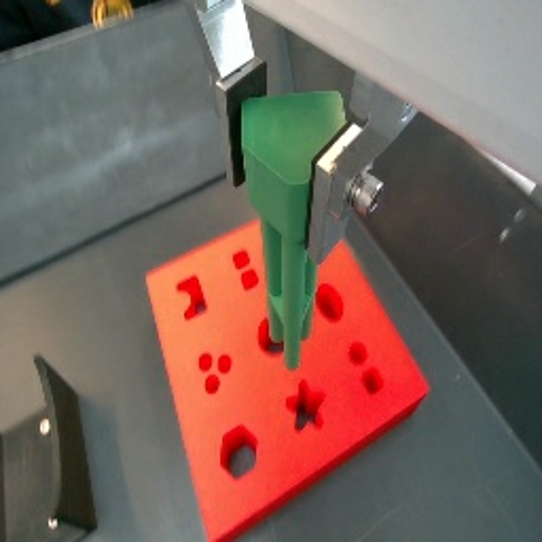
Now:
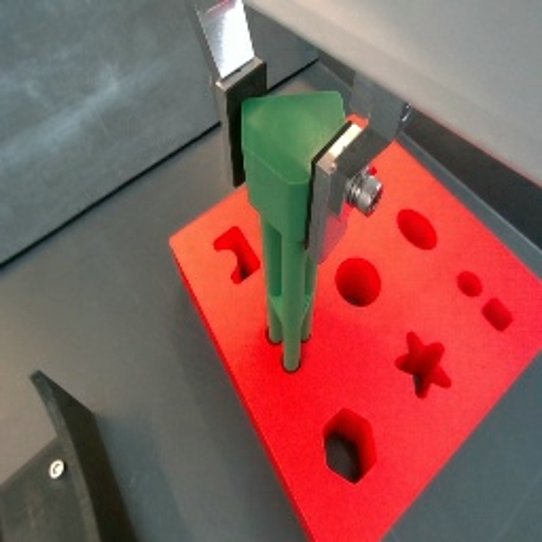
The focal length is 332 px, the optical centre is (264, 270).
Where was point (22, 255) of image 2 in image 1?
[45, 263]
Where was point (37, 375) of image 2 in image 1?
[37, 357]
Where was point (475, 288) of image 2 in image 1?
[361, 357]
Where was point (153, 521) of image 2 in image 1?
[105, 479]
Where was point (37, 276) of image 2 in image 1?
[53, 282]
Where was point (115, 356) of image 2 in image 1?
[99, 354]
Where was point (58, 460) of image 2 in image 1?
[47, 421]
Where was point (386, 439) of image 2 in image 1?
[265, 454]
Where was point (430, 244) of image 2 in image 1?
[337, 317]
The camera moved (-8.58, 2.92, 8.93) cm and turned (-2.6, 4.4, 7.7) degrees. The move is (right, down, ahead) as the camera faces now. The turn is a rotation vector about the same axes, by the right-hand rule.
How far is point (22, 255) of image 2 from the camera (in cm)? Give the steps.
Same point in image 1: (45, 263)
Lens distortion: small
Without the rotation = (45, 263) rotated by (2.6, -4.4, -7.7) degrees = (7, 280)
Parallax in y = 280 − 255 = 25 px
Pixels from centre = 280 − 270 = 10 px
Depth = (focal length × move down − pixels from centre × move ahead) ÷ parallax = (332 × 2.92 − 10 × 8.93) ÷ 25 = (969.44 − 89.3) ÷ 25 = 880.14 ÷ 25 = 35.2 cm
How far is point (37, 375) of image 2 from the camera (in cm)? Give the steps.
Same point in image 1: (37, 357)
Lens distortion: small, but non-square pixels can throw off triangulation
Depth by eye ≈ 21.7 cm
